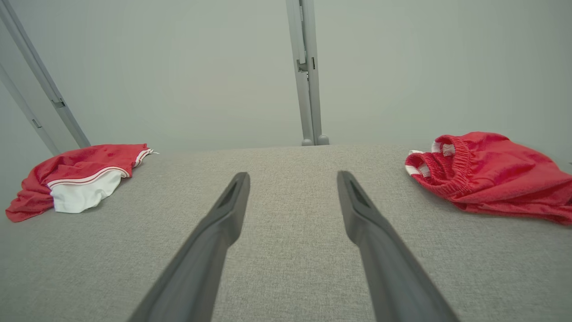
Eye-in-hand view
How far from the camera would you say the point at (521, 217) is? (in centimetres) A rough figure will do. The point at (521, 217) sits about 23cm away.
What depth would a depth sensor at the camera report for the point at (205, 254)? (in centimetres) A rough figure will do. I'd estimate 6cm.
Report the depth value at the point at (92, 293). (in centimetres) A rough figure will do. 22cm or so.
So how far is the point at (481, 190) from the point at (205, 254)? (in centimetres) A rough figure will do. Close to 29cm.
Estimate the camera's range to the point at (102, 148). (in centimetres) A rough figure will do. Depth: 52cm.
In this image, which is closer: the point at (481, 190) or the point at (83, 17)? The point at (481, 190) is closer.
